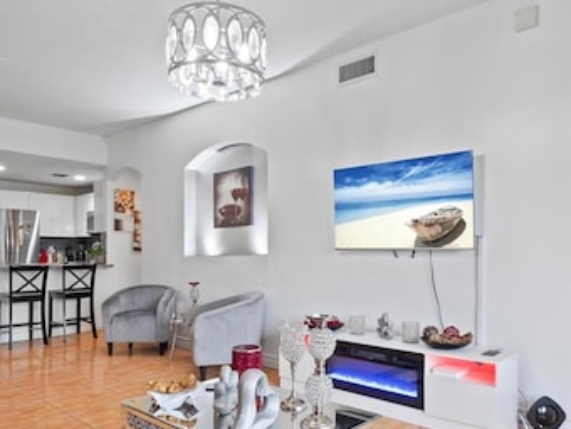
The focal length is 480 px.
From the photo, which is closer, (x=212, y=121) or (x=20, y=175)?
(x=212, y=121)

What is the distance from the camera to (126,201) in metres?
7.72

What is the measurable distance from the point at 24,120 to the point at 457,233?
5.67 m

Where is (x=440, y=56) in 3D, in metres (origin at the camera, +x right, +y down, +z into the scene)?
(1.15, -1.15, 3.69)

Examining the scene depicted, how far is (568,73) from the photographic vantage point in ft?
10.1

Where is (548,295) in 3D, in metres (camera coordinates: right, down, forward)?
(1.68, 0.53, 3.03)

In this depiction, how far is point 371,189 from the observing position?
384 cm

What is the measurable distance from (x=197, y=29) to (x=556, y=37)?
228 cm

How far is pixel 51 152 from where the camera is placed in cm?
672

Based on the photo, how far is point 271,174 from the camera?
4803 mm

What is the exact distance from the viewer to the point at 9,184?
8.86 m

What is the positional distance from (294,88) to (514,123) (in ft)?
6.78

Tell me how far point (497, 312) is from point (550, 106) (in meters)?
1.37

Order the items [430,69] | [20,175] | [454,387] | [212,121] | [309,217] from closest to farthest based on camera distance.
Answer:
[454,387] < [430,69] < [309,217] < [212,121] < [20,175]

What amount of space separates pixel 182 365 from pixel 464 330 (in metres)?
2.87

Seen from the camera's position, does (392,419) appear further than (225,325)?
No

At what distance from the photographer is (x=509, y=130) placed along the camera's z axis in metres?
3.30

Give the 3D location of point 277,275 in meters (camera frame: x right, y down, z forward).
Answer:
(-0.07, 0.61, 4.68)

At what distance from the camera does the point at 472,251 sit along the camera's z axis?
11.0 feet

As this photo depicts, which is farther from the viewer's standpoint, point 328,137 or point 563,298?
point 328,137

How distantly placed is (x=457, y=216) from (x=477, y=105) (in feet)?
2.62

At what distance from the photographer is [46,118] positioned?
6.29m

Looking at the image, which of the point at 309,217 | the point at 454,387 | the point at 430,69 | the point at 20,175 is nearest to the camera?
the point at 454,387
